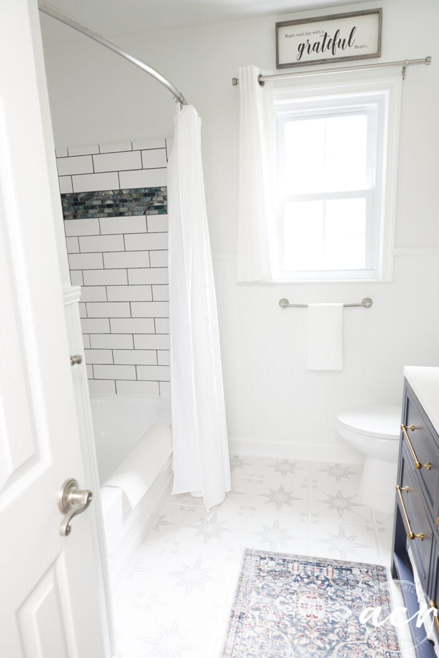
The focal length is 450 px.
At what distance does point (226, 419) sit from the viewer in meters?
2.60

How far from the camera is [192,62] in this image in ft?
7.63

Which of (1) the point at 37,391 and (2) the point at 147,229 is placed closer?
(1) the point at 37,391

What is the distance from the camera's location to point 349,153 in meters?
2.39

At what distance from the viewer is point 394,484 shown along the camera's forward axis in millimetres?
2123

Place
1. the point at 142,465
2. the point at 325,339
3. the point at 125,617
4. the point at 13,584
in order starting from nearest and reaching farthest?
the point at 13,584 → the point at 125,617 → the point at 142,465 → the point at 325,339

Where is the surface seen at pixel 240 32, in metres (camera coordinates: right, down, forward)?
(0.11, -1.48, 2.25)

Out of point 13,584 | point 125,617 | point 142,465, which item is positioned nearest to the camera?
point 13,584

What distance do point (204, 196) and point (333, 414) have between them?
55.8 inches

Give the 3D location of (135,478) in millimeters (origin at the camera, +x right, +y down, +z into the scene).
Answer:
(-368, 653, 1959)

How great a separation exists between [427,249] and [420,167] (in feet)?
1.31

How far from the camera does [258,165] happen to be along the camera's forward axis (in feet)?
7.43

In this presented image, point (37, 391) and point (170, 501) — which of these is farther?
point (170, 501)

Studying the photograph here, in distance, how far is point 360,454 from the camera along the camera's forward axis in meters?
2.57

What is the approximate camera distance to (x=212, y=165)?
242 centimetres

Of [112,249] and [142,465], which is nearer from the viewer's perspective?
[142,465]

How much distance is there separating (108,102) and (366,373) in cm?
205

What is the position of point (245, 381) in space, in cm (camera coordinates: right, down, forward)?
(15, 31, 266)

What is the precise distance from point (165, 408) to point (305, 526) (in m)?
1.00

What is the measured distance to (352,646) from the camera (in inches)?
58.1

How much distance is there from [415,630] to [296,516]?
29.8 inches

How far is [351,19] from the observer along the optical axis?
2098 mm

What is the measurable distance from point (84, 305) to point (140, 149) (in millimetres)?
961
